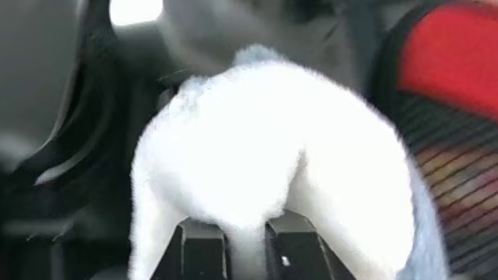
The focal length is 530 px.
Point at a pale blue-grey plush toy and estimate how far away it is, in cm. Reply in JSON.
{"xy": [257, 140], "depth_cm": 9.1}
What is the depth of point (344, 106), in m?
0.099
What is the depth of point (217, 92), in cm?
9.7
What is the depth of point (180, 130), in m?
0.096
